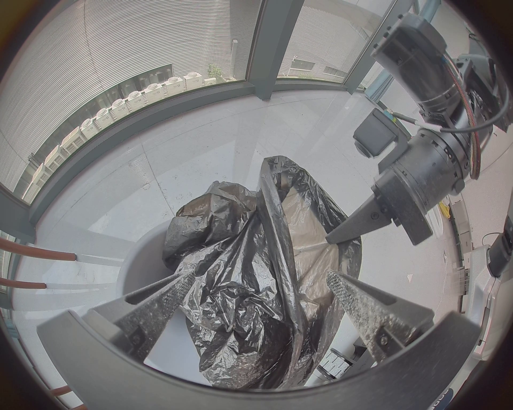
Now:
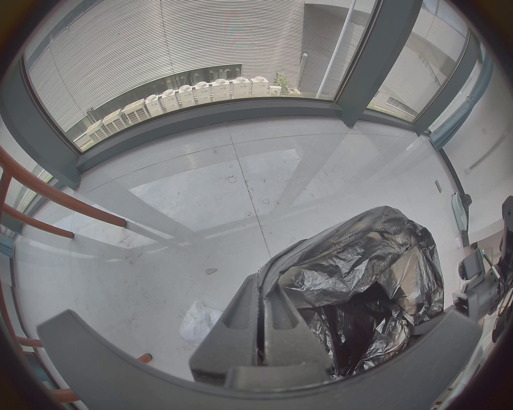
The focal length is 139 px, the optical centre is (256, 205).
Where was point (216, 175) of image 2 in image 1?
[133, 187]
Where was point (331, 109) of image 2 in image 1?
[245, 88]
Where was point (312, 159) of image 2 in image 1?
[222, 142]
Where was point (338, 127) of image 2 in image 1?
[253, 103]
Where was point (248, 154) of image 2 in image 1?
[159, 157]
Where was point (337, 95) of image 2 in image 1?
[247, 73]
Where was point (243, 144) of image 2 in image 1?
[154, 149]
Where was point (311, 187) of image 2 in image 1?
[223, 170]
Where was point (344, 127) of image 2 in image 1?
[259, 102]
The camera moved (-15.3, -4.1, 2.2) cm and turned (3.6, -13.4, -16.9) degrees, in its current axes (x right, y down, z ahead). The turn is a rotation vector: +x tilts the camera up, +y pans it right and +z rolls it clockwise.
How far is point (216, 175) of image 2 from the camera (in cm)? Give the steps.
Match in image 1: (133, 187)
Lens distortion: too large to triangulate
Depth ≈ 43.1 cm
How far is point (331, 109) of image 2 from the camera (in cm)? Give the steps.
Match in image 1: (245, 88)
Lens distortion: too large to triangulate
Depth ≈ 58.9 cm
